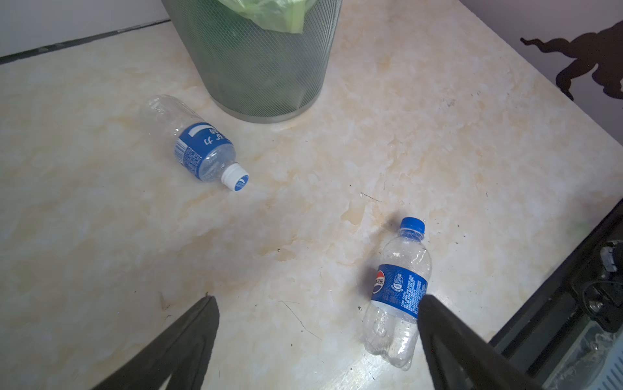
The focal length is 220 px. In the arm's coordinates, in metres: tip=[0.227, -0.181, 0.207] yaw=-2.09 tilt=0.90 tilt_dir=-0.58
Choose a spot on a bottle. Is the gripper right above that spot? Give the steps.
Bottle: pixel (403, 274)
Going straight down, the gripper lands at: (301, 300)
Offset right in the picture ~ 0.112 m
Offset up in the picture ~ 0.025 m
Picture right, in the arm's axes = (cos(yaw), sin(yaw)) = (cos(-2.09), sin(-2.09)) = (-0.496, -0.868)
Picture up, in the arm's axes = (-sin(yaw), cos(yaw)) = (0.868, -0.496)
Move = offset right * picture right + offset up * picture up = 0.112 * (-0.496, -0.868) + 0.025 * (0.868, -0.496) = (-0.034, -0.110) m
Target = tip + move = (0.227, -0.181) + (-0.034, -0.110) = (0.193, -0.291) m
Distance to move = sqrt((-0.034)**2 + (-0.110)**2) = 0.115 m
Lined up (within 0.02 m)? 0.115 >= 0.02, so no
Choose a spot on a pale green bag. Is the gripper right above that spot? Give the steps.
Pale green bag: pixel (277, 15)
Going straight down, the gripper lands at: (301, 300)
Offset right in the picture ~ -0.030 m
Offset up in the picture ~ 0.225 m
Picture right, in the arm's axes = (cos(yaw), sin(yaw)) = (cos(-2.09), sin(-2.09)) = (-0.496, -0.868)
Picture up, in the arm's axes = (-sin(yaw), cos(yaw)) = (0.868, -0.496)
Move = offset right * picture right + offset up * picture up = -0.030 * (-0.496, -0.868) + 0.225 * (0.868, -0.496) = (0.210, -0.086) m
Target = tip + move = (0.227, -0.181) + (0.210, -0.086) = (0.437, -0.267) m
Distance to move = sqrt(0.210**2 + (-0.086)**2) = 0.227 m
Lined up (within 0.02 m)? 0.227 >= 0.02, so no
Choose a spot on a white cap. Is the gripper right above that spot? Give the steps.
White cap: pixel (234, 177)
Going straight down, the gripper lands at: (301, 300)
Offset right in the picture ~ -0.088 m
Offset up in the picture ~ 0.133 m
Picture right, in the arm's axes = (cos(yaw), sin(yaw)) = (cos(-2.09), sin(-2.09)) = (-0.496, -0.868)
Picture up, in the arm's axes = (-sin(yaw), cos(yaw)) = (0.868, -0.496)
Move = offset right * picture right + offset up * picture up = -0.088 * (-0.496, -0.868) + 0.133 * (0.868, -0.496) = (0.159, 0.010) m
Target = tip + move = (0.227, -0.181) + (0.159, 0.010) = (0.386, -0.171) m
Distance to move = sqrt(0.159**2 + 0.010**2) = 0.159 m
Lined up (within 0.02 m)? 0.159 >= 0.02, so no
